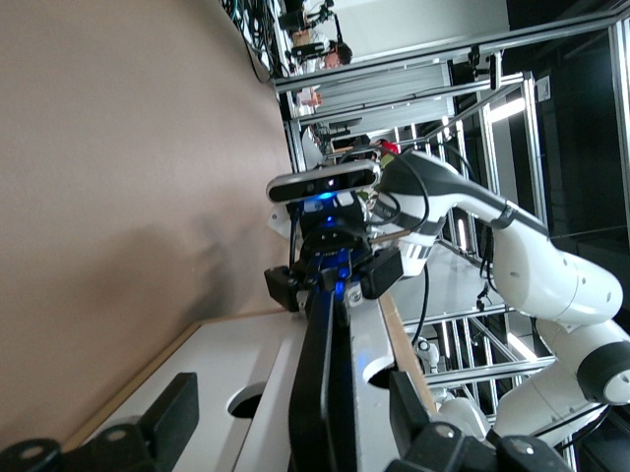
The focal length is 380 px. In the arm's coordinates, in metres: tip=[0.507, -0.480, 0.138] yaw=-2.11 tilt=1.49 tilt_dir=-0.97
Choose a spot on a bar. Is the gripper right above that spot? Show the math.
Bar: at (321, 373)
Spot straight below the gripper: (294, 384)
Error right in the picture: about -0.005 m, after correcting for the viewing angle (in raw pixels, the point is right of the landing spot)
Error up in the picture: about -0.001 m
Picture right, in the arm's axes = (cos(yaw), sin(yaw)) = (cos(-2.11), sin(-2.11)) = (-0.513, -0.858)
Picture up, in the arm's axes = (-sin(yaw), cos(yaw)) = (0.858, -0.513)
Move = error right * picture right + error up * picture up = -0.005 * (-0.513, -0.858) + (-0.001) * (0.858, -0.513) = (0.002, 0.005) m
New position = tip + move = (0.507, -0.480) + (0.002, 0.005) = (0.509, -0.475) m
Length of the move = sqrt(0.002^2 + 0.005^2) = 0.005 m
Lined up (within 0.02 m)? 0.005 < 0.02, so yes
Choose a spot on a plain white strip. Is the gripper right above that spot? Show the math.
Plain white strip: at (274, 403)
Spot straight below the gripper: (294, 384)
Error right in the picture: about 0.041 m, after correcting for the viewing angle (in raw pixels, the point is left of the landing spot)
Error up in the picture: about 0.025 m, after correcting for the viewing angle (in raw pixels, the point is below the landing spot)
Picture right, in the arm's axes = (cos(yaw), sin(yaw)) = (cos(-2.11), sin(-2.11)) = (-0.513, -0.858)
Picture up, in the arm's axes = (-sin(yaw), cos(yaw)) = (0.858, -0.513)
Move = error right * picture right + error up * picture up = 0.041 * (-0.513, -0.858) + 0.025 * (0.858, -0.513) = (0.000, -0.048) m
New position = tip + move = (0.507, -0.480) + (0.000, -0.048) = (0.507, -0.528) m
Length of the move = sqrt(0.000^2 + (-0.048)^2) = 0.048 m
Lined up (within 0.02 m)? 0.048 >= 0.02, so no
